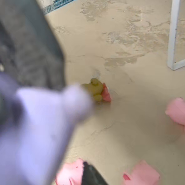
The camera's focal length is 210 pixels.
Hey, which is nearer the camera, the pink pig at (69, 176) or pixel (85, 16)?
It looks like the pink pig at (69, 176) is nearer.
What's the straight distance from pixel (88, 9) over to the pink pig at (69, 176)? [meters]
That's roughly 0.468 m.
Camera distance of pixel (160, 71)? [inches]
The depth is 16.5 in.
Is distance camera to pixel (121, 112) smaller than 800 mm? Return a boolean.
true
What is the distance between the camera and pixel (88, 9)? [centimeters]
It's roughly 61.6 cm from the lens.
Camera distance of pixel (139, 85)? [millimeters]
400 mm.
